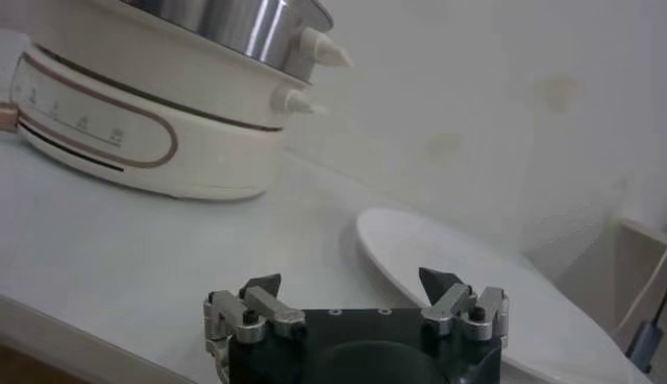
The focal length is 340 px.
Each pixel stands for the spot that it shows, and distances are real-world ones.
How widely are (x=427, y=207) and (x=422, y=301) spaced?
0.470 meters

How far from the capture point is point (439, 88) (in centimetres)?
67.9

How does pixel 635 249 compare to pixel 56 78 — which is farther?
pixel 635 249

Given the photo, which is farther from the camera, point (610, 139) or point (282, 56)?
point (610, 139)

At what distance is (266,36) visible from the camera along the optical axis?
0.999 ft

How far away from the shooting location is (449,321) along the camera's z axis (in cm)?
15.2

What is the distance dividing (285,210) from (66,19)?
0.271 metres

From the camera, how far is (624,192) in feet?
2.250

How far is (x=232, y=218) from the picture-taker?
35.6 cm

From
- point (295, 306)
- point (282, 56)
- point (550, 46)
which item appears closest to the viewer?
point (295, 306)

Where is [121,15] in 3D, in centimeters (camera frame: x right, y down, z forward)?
(-16.3, -13.9, 25.8)

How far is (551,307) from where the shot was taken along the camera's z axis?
0.442 meters

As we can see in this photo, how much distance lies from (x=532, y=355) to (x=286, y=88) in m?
0.348

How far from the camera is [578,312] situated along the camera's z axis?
1.463 feet

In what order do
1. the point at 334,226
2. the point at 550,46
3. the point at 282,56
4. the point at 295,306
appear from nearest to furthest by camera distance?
1. the point at 295,306
2. the point at 282,56
3. the point at 334,226
4. the point at 550,46

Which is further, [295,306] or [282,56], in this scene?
[282,56]

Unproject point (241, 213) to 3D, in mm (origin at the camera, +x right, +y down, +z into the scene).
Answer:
(-103, 16, 374)

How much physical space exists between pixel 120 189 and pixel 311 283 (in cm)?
20.0

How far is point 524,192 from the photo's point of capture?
0.708m

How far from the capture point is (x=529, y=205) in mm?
713

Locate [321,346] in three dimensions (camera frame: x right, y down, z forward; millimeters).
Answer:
(-6, 60, 139)

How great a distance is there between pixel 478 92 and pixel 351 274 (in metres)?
0.509

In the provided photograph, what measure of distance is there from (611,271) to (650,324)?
0.238m
